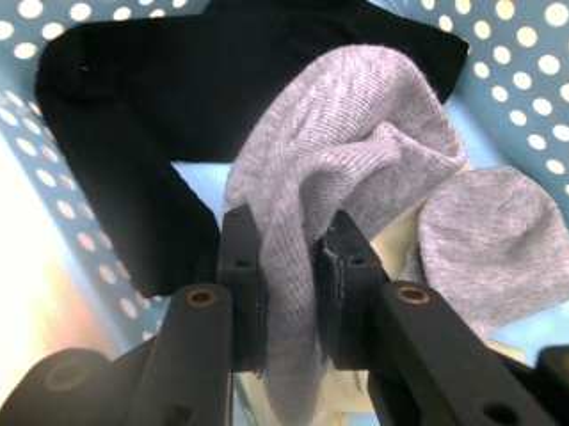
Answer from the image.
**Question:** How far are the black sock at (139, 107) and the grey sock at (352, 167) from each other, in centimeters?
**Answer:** Approx. 15cm

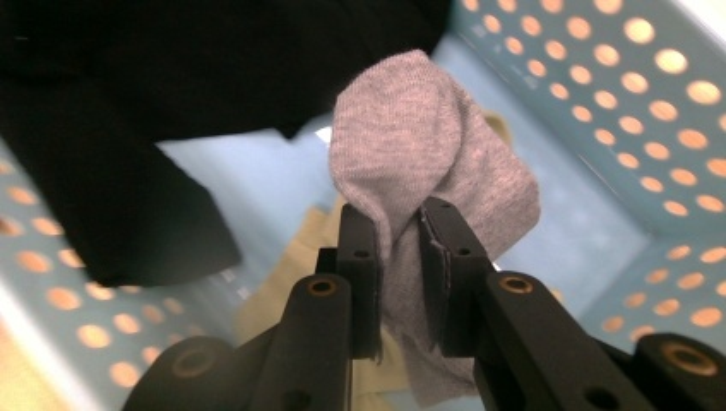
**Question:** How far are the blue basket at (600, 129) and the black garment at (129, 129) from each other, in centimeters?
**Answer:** Approx. 22cm

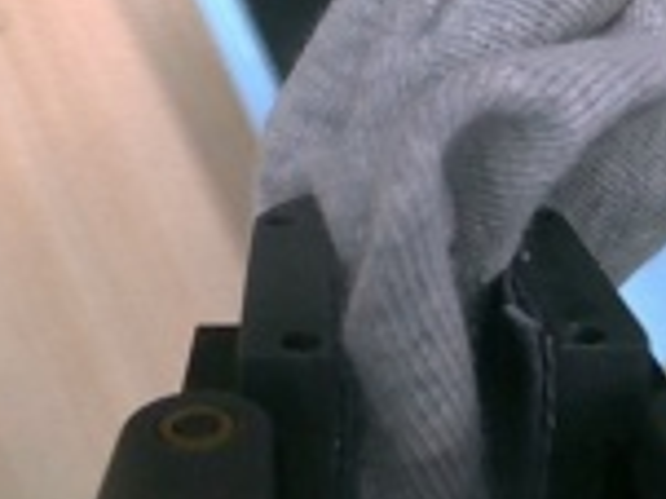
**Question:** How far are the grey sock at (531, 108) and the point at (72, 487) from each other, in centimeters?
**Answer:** Approx. 18cm

